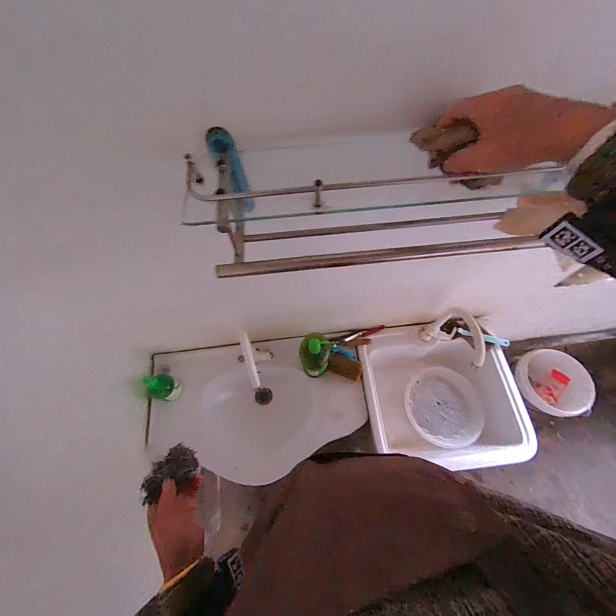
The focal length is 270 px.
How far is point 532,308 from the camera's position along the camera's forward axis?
1.365 meters

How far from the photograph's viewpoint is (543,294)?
51.50 inches

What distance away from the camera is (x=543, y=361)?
1487 mm

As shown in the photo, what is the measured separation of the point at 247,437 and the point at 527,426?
0.923 m

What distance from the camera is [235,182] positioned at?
0.365 metres

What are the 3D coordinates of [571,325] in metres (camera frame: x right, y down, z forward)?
(1.234, 0.082, 1.248)

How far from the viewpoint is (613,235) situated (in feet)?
0.723

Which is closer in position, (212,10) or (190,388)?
(212,10)

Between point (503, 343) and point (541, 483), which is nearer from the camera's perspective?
point (503, 343)

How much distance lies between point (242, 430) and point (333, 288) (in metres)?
0.612

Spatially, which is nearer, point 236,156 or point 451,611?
point 451,611

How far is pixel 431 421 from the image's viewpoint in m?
1.004

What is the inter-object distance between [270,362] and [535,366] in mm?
1524

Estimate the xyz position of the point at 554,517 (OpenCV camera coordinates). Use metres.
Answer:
(0.179, 0.152, 0.193)

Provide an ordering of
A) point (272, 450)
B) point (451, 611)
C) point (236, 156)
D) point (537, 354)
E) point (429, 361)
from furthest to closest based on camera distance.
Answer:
point (537, 354), point (429, 361), point (272, 450), point (236, 156), point (451, 611)

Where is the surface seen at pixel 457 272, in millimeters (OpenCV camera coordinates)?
(494, -118, 882)

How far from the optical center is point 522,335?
1.428m

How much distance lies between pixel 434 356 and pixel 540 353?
94.7 centimetres

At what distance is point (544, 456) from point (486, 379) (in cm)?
93.2

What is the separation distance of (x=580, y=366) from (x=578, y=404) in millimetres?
192

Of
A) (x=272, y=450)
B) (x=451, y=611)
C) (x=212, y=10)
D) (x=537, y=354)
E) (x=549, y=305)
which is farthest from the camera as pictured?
(x=537, y=354)

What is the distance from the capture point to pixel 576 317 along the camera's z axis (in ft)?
4.021

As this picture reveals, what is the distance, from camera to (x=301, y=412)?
0.948 m
